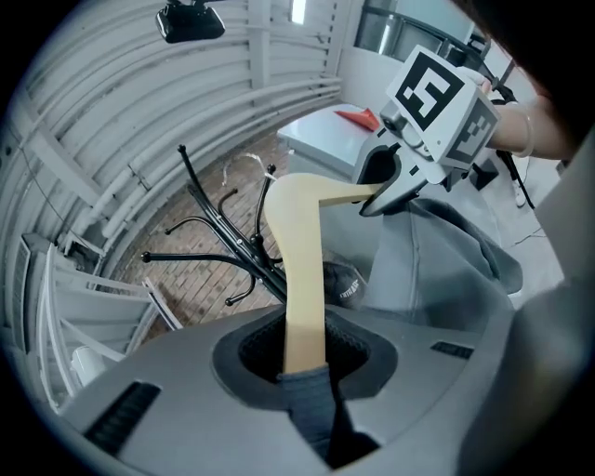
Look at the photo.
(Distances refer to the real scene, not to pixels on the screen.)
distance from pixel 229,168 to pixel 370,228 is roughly 48.0 inches
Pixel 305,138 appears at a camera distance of 11.8 inches.
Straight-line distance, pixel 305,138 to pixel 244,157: 44.3 inches.
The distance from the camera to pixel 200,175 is 41.3 inches.
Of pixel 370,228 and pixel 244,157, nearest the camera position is pixel 370,228.
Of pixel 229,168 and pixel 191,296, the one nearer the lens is pixel 191,296.
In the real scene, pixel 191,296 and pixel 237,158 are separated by 46.6 inches, point to point.
